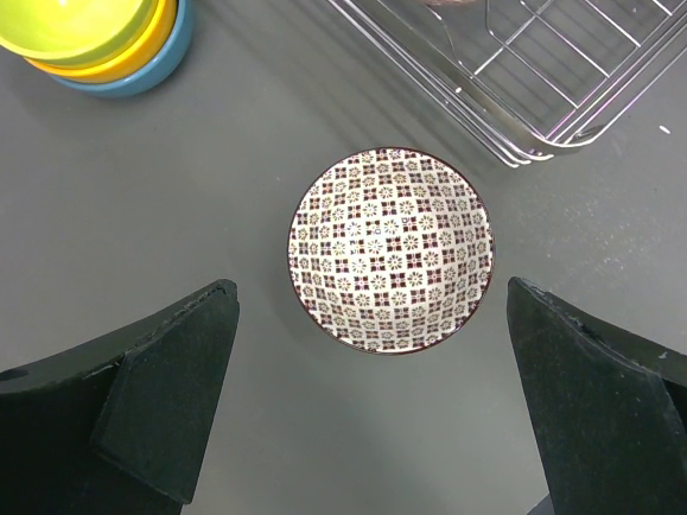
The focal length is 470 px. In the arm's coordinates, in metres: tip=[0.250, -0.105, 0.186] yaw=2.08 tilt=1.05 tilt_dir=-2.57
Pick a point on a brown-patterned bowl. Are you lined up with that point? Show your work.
Brown-patterned bowl: at (390, 247)
Going straight down, the gripper lands at: (392, 300)
Offset right in the picture ~ 0.000 m
Offset up in the picture ~ 0.029 m
Picture right, in the arm's axes = (cos(yaw), sin(yaw)) = (cos(2.08), sin(2.08)) = (-0.487, 0.873)
Picture up, in the arm's axes = (-sin(yaw), cos(yaw)) = (-0.873, -0.487)
Move = offset right * picture right + offset up * picture up = 0.000 * (-0.487, 0.873) + 0.029 * (-0.873, -0.487) = (-0.025, -0.014) m
Target = tip + move = (0.250, -0.105) + (-0.025, -0.014) = (0.225, -0.119) m
Length of the move = sqrt((-0.025)**2 + (-0.014)**2) = 0.029 m
Lined up (within 0.02 m)? 0.029 >= 0.02, so no
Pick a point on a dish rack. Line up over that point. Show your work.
Dish rack: at (535, 67)
Going straight down, the gripper lands at: (392, 300)
Offset right in the picture ~ 0.100 m
Offset up in the picture ~ 0.164 m
Picture right, in the arm's axes = (cos(yaw), sin(yaw)) = (cos(2.08), sin(2.08)) = (-0.487, 0.873)
Picture up, in the arm's axes = (-sin(yaw), cos(yaw)) = (-0.873, -0.487)
Move = offset right * picture right + offset up * picture up = 0.100 * (-0.487, 0.873) + 0.164 * (-0.873, -0.487) = (-0.192, 0.007) m
Target = tip + move = (0.250, -0.105) + (-0.192, 0.007) = (0.058, -0.098) m
Length of the move = sqrt((-0.192)**2 + 0.007**2) = 0.192 m
Lined up before the move (within 0.02 m)? 0.192 >= 0.02, so no
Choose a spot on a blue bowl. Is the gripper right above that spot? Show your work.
Blue bowl: at (159, 69)
Going straight down, the gripper lands at: (392, 300)
Offset right in the picture ~ -0.159 m
Offset up in the picture ~ 0.156 m
Picture right, in the arm's axes = (cos(yaw), sin(yaw)) = (cos(2.08), sin(2.08)) = (-0.487, 0.873)
Picture up, in the arm's axes = (-sin(yaw), cos(yaw)) = (-0.873, -0.487)
Move = offset right * picture right + offset up * picture up = -0.159 * (-0.487, 0.873) + 0.156 * (-0.873, -0.487) = (-0.059, -0.215) m
Target = tip + move = (0.250, -0.105) + (-0.059, -0.215) = (0.191, -0.320) m
Length of the move = sqrt((-0.059)**2 + (-0.215)**2) = 0.223 m
Lined up (within 0.02 m)? 0.223 >= 0.02, so no
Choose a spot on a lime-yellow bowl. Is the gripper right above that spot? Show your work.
Lime-yellow bowl: at (61, 5)
Going straight down, the gripper lands at: (392, 300)
Offset right in the picture ~ -0.215 m
Offset up in the picture ~ 0.191 m
Picture right, in the arm's axes = (cos(yaw), sin(yaw)) = (cos(2.08), sin(2.08)) = (-0.487, 0.873)
Picture up, in the arm's axes = (-sin(yaw), cos(yaw)) = (-0.873, -0.487)
Move = offset right * picture right + offset up * picture up = -0.215 * (-0.487, 0.873) + 0.191 * (-0.873, -0.487) = (-0.062, -0.281) m
Target = tip + move = (0.250, -0.105) + (-0.062, -0.281) = (0.188, -0.386) m
Length of the move = sqrt((-0.062)**2 + (-0.281)**2) = 0.288 m
Lined up (within 0.02 m)? 0.288 >= 0.02, so no
